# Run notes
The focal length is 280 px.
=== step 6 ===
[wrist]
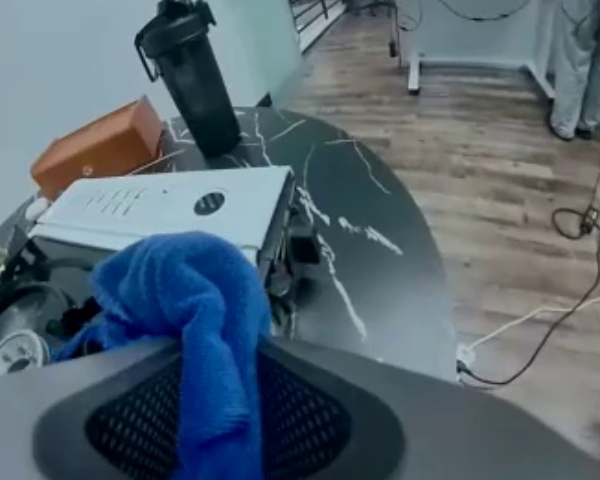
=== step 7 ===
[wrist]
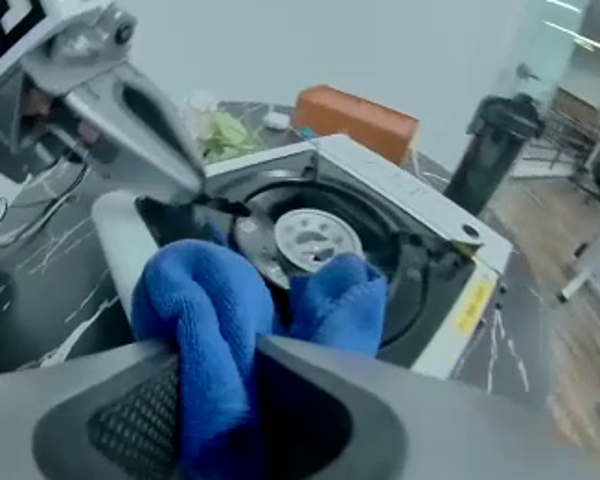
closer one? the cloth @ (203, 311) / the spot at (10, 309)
cloth @ (203, 311)
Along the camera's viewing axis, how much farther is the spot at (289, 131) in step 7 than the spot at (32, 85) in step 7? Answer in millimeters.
480
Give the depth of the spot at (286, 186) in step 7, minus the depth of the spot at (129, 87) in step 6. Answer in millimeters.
-705
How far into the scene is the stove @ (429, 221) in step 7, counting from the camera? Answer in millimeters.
274
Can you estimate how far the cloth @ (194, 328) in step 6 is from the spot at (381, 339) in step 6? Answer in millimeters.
138
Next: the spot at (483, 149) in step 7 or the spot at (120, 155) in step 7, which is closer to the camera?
spot at (120, 155) in step 7
